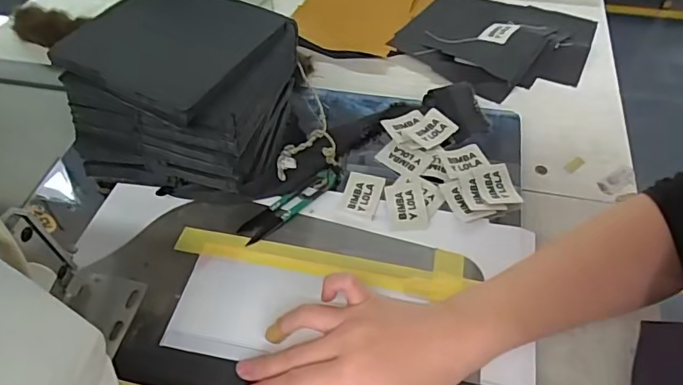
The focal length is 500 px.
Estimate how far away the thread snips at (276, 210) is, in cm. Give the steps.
Opposite edges: (243, 235), (339, 167)
Actual size ≈ 10.6 cm
Apparent size = √((339 - 243)² + (235 - 167)²) = 118 px
Depth = focal length × actual size / apparent size = 500 × 10.6 / 118 = 44.9 cm
